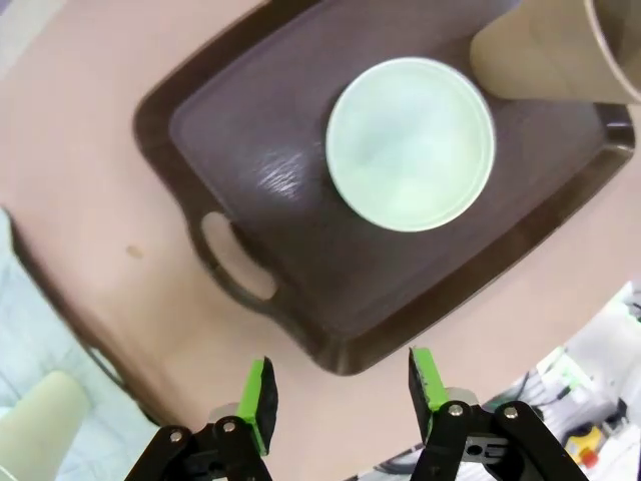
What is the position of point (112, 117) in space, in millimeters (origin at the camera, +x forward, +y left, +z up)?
(245, 160, 104)

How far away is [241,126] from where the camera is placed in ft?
0.87

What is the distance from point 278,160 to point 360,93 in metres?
0.09

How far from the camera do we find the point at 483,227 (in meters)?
0.32

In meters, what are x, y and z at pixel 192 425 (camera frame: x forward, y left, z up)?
(0.339, 0.128, -0.187)

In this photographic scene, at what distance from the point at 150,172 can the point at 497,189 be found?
30.6 cm

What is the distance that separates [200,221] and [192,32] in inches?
5.96

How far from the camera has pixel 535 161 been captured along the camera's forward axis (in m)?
0.31

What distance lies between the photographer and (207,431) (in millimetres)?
97

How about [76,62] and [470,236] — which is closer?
[76,62]

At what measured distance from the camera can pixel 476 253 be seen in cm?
31.7

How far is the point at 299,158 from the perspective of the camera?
0.914 ft

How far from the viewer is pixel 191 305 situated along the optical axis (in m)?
0.30

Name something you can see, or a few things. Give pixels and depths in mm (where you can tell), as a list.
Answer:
- tray [271, 190]: 283 mm
- mint bowl [412, 143]: 239 mm
- tan cup [542, 45]

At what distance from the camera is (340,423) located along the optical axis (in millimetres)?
366

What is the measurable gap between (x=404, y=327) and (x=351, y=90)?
0.667 feet

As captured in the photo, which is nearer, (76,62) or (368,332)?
(76,62)
